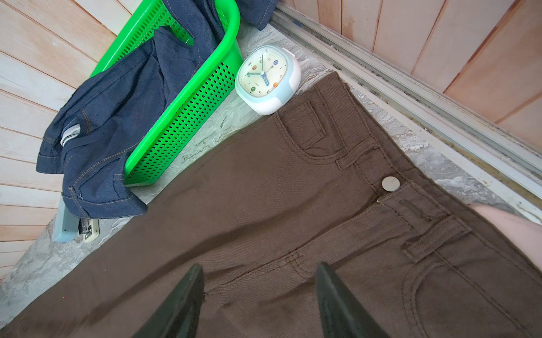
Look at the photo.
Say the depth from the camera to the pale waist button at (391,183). Estimated at 211 mm.
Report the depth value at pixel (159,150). Roughly 323 mm.
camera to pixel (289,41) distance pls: Its depth is about 330 mm.
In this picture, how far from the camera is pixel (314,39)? Roughly 331 mm.
